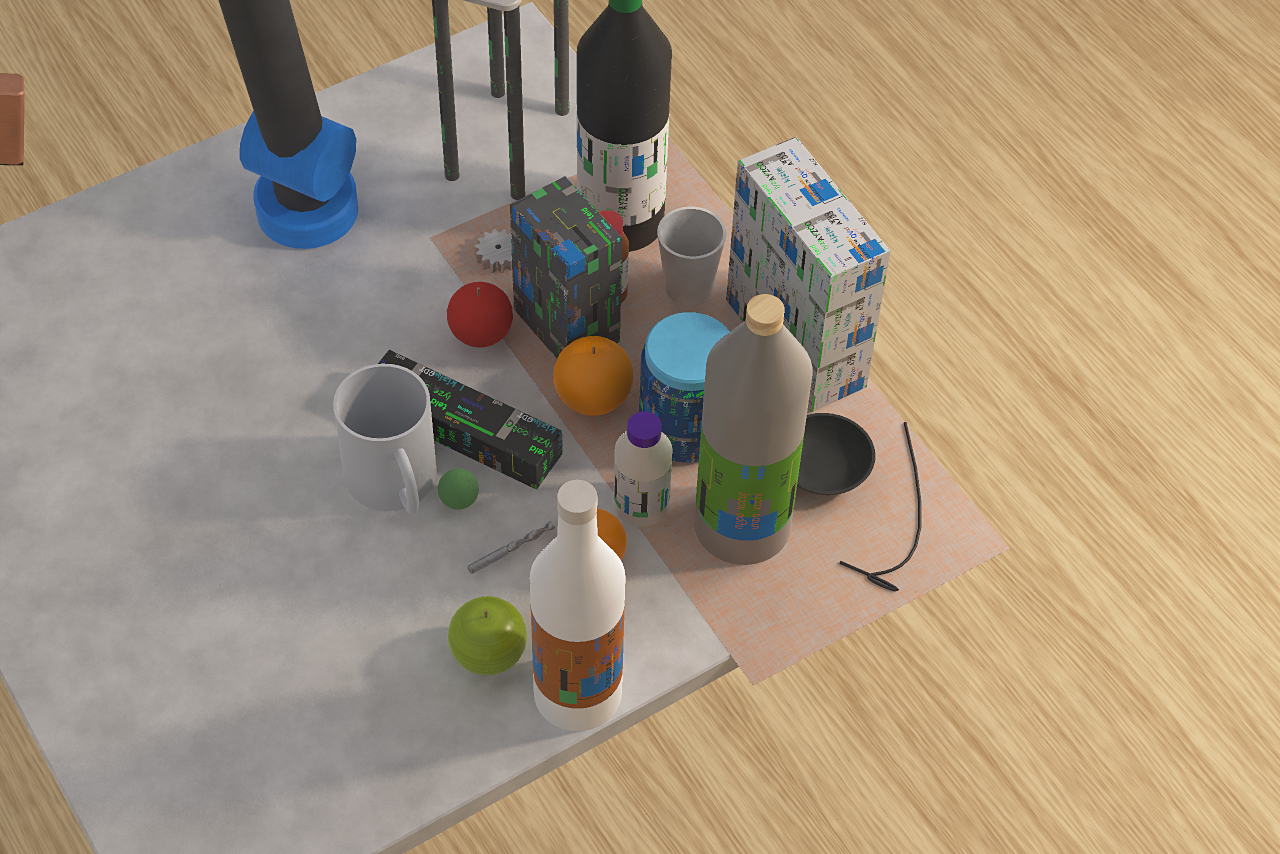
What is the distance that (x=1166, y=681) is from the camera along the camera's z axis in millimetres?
2668

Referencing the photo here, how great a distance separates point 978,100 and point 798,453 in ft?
4.902

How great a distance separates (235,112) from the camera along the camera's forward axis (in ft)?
10.463

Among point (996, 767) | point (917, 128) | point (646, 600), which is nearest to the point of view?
point (646, 600)

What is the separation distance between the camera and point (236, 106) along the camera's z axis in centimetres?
319.6

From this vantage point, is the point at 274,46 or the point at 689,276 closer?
the point at 274,46

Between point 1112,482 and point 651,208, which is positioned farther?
point 1112,482

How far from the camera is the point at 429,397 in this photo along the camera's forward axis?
6.375 feet

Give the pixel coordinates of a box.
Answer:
(565,267)

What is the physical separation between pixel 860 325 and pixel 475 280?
40.0 centimetres

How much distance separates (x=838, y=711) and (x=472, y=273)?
0.788 m

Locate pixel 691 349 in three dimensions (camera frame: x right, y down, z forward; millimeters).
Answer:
(46, -69, 1961)

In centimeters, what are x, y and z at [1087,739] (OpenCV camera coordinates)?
(53.3, 37.2, 261.9)

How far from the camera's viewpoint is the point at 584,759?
8.494ft

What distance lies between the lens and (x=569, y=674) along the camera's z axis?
70.73 inches

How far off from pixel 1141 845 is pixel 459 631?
1.041m

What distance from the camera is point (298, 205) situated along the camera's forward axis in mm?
2158

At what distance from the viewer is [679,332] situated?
1972 mm
